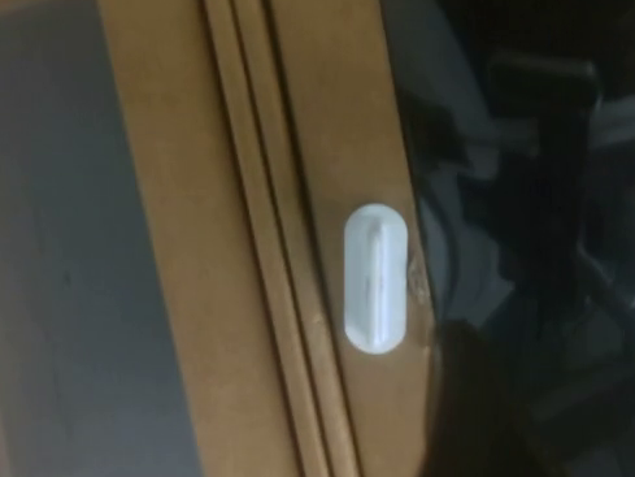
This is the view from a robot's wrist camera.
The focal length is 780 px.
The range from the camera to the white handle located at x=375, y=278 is 204 millimetres.
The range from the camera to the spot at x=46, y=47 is 215 millimetres.
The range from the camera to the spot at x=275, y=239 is 209 millimetres.
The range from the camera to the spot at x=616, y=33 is 194 millimetres.
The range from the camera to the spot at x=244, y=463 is 221 millimetres.
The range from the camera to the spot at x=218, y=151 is 210 millimetres.
